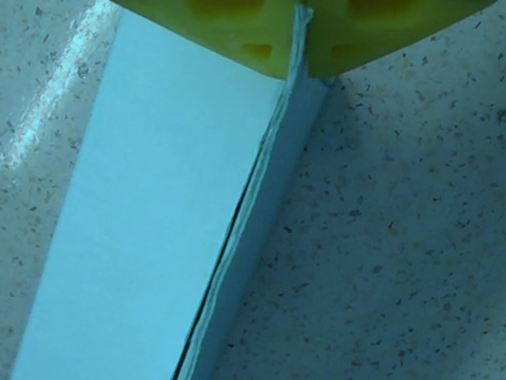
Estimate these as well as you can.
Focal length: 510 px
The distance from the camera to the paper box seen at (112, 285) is 11.7 cm.
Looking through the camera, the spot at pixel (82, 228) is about 11.8 cm away.
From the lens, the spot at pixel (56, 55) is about 22.3 cm away.
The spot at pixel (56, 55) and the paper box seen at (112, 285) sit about 14.0 cm from each other.
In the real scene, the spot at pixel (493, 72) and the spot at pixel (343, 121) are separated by 6.3 cm, point to point.
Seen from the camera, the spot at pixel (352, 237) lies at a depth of 21.3 cm.
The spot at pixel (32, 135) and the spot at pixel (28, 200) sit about 2.8 cm from each other.
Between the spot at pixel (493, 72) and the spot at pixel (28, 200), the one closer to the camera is the spot at pixel (493, 72).
